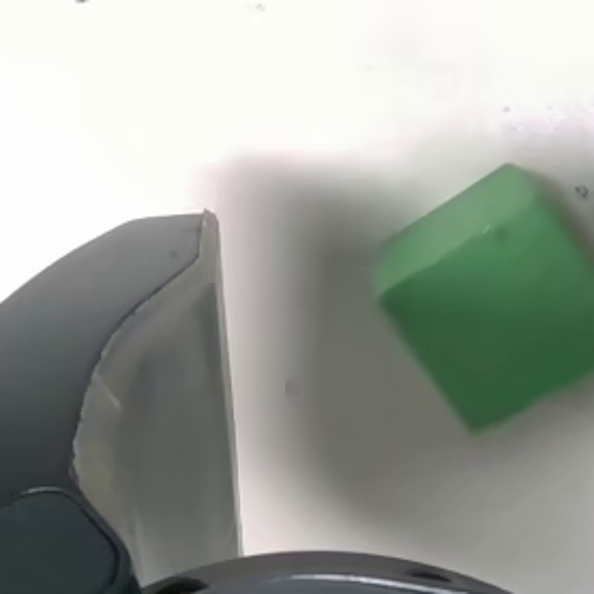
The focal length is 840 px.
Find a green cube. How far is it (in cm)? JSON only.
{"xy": [485, 284], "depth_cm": 17.9}
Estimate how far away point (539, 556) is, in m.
0.241
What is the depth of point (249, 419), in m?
0.243
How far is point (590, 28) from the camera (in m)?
0.193
